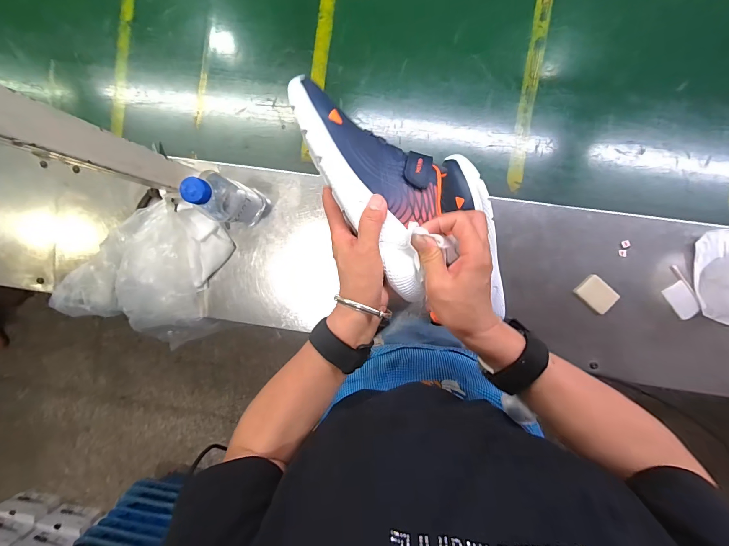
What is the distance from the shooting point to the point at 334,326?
11.81 inches

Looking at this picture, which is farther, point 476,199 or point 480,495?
point 476,199

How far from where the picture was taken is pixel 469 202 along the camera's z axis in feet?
1.421

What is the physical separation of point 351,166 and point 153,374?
1.387 m

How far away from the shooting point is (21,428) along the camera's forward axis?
4.328ft

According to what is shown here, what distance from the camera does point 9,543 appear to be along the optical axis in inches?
44.79

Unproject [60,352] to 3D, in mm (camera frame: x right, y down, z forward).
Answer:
(-1201, 314, 1289)

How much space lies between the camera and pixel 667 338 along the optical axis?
1.675ft

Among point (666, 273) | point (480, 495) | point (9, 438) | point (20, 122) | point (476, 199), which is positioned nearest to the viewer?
point (480, 495)

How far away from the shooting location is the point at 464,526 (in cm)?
19.8

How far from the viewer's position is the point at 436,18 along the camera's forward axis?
53.4cm

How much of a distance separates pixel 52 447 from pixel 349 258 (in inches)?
70.83

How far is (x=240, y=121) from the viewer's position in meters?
0.565

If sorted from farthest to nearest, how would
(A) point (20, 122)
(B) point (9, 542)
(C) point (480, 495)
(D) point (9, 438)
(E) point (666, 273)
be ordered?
(D) point (9, 438)
(B) point (9, 542)
(E) point (666, 273)
(A) point (20, 122)
(C) point (480, 495)

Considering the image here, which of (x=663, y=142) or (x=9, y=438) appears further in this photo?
(x=9, y=438)

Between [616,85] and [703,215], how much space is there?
0.256 meters

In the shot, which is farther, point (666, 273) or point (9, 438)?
point (9, 438)

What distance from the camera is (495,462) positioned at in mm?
238

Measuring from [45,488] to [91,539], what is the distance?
0.642m

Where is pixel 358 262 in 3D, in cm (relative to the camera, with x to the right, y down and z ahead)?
(-0.5, -0.9, 28.7)

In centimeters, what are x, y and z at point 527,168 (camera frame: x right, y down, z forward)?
(27.4, -17.6, 54.8)

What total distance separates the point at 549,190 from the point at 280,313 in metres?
0.504

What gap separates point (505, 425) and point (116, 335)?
1.465m
